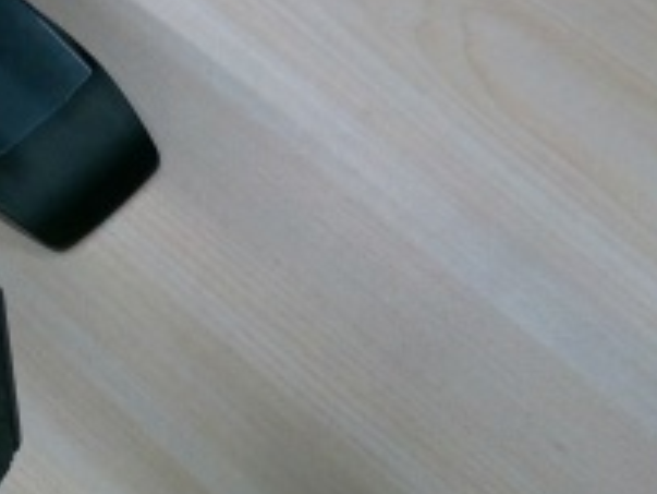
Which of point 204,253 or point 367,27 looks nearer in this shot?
point 204,253

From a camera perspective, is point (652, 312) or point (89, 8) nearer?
point (652, 312)

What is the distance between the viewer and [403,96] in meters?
0.205

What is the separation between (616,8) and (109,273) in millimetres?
169

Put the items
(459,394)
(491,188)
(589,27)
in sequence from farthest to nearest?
(589,27) → (491,188) → (459,394)

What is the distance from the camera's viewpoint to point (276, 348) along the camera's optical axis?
17.7 centimetres

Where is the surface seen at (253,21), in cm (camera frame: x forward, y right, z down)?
(21.1, -2.2, -6.6)

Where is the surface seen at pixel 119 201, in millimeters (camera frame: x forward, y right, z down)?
(187, -56, -12)

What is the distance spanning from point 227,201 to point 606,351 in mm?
105

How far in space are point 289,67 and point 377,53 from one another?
0.086 feet

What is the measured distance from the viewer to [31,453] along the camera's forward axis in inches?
6.47

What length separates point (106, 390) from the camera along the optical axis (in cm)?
17.1

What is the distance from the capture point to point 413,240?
0.190 m

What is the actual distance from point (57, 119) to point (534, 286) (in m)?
0.131

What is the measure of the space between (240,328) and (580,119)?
113 millimetres

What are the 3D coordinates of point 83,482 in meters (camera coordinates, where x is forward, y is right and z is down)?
(0.163, -0.058, 0.055)

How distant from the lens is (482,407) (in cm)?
17.6

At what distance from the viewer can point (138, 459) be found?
165 mm

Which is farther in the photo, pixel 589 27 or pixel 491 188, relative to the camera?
pixel 589 27

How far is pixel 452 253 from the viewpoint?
0.621 feet

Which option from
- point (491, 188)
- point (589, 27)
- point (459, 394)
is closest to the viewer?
point (459, 394)

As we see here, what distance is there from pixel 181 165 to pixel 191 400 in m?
0.064

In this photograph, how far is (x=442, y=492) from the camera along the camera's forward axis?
0.551 ft
